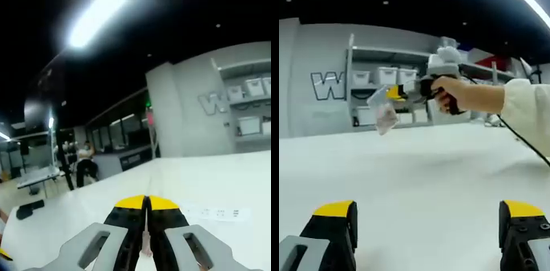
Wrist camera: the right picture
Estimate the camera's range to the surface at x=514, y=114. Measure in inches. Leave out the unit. 11.5
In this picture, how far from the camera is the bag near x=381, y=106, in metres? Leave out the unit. 0.437
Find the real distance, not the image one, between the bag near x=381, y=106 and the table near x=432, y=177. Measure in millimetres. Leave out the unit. 234
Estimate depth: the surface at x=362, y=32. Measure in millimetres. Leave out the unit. 2474
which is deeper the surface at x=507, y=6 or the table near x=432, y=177 surface at x=507, y=6
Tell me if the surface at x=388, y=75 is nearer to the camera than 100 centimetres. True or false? false
